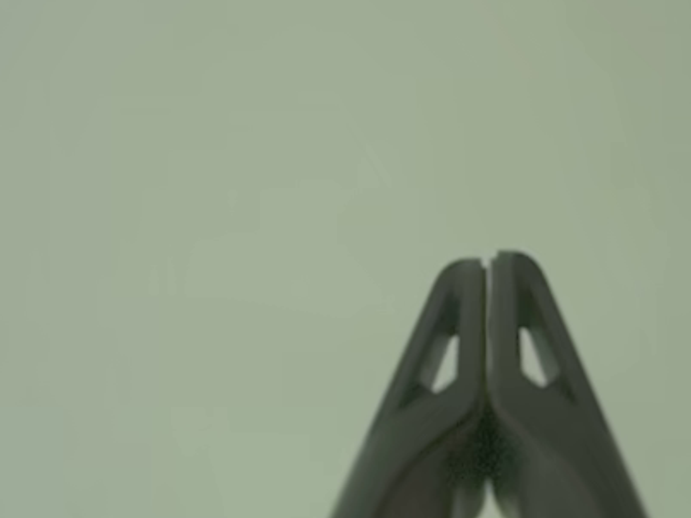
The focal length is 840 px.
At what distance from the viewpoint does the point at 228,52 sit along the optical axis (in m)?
0.526

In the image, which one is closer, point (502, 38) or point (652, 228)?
point (502, 38)

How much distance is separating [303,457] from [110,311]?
21.1 centimetres

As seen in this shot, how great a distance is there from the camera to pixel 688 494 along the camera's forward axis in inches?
30.64

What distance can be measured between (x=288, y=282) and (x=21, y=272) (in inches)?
7.06

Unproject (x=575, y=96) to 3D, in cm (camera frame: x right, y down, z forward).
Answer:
(15.2, -10.6, 54.3)

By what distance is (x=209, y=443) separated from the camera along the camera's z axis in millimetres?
709

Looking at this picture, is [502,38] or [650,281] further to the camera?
[650,281]

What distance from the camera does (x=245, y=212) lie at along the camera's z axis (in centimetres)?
59.1

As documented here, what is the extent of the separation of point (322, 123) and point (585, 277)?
0.233 meters

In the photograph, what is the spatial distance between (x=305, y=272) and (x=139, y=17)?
209mm

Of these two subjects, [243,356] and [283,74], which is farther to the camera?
[243,356]

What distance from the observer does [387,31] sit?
51.9 centimetres

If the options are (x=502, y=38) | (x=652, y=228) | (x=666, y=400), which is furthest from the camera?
(x=666, y=400)

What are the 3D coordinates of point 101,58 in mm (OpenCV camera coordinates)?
(-142, -119, 523)

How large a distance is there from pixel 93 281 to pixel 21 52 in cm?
16.7

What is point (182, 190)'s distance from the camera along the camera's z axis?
57.8cm

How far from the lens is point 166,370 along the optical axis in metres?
0.663

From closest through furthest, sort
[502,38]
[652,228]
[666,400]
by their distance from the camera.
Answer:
[502,38], [652,228], [666,400]

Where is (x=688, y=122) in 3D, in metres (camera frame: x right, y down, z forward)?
(0.234, -0.093, 0.554)

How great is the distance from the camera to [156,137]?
0.555 meters

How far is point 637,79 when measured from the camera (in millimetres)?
536

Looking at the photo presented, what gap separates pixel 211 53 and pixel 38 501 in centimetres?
42.1
